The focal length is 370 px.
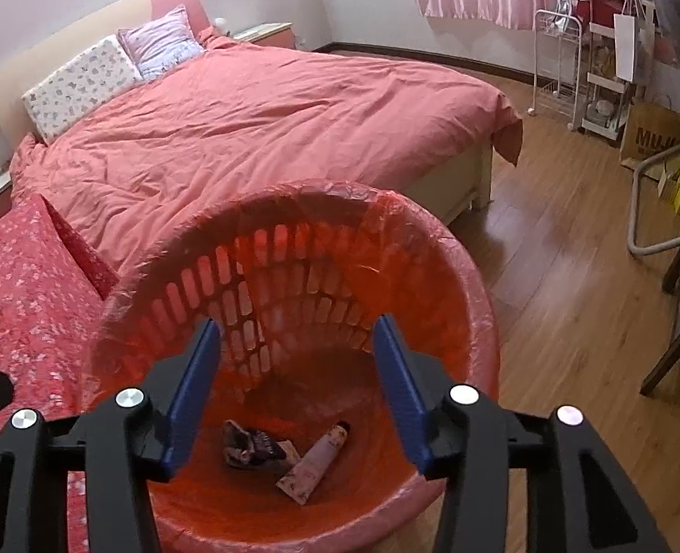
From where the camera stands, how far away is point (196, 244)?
0.300 m

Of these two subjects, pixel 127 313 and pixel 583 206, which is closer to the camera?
pixel 127 313

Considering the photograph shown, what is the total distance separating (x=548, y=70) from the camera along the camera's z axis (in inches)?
65.43

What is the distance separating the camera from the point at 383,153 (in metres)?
0.759

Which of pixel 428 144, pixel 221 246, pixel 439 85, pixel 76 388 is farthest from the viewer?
pixel 439 85

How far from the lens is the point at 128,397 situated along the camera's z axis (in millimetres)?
72

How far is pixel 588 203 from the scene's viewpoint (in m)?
1.164

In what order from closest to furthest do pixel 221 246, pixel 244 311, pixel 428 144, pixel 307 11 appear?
pixel 221 246 → pixel 244 311 → pixel 428 144 → pixel 307 11

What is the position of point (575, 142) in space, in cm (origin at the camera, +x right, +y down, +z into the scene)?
(111.7, -57.2, 140.6)

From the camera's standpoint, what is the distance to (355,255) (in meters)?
0.292

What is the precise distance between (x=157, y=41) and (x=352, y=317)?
2.152 metres

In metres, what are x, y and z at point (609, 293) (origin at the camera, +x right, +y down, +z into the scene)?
(0.821, 0.078, 0.918)

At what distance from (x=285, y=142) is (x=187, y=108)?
0.660 metres

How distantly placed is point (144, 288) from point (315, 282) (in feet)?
0.523

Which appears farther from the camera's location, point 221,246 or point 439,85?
point 439,85

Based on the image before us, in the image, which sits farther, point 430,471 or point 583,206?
point 583,206

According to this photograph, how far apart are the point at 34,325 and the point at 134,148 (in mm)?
1063

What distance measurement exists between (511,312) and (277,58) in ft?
4.384

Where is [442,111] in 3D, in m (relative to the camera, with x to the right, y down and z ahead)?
(0.264, -0.399, 0.841)

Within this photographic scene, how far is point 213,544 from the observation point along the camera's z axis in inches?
5.36

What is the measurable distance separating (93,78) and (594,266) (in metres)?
2.420

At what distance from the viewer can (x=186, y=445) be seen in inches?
3.04

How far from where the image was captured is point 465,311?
0.659 ft
